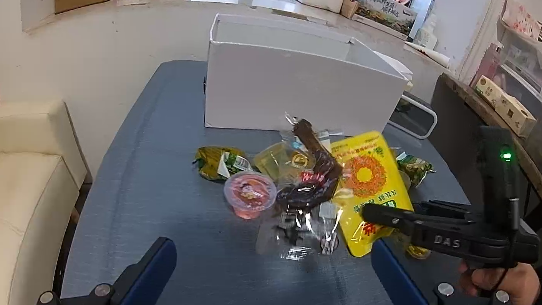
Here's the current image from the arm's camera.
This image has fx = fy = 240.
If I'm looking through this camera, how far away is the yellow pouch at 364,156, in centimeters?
25.5 cm
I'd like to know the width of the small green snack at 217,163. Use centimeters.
3.4 cm
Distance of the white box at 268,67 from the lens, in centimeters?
25.7 cm
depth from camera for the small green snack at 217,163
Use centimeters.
22.4 cm
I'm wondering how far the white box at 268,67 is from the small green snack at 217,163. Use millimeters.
127 mm
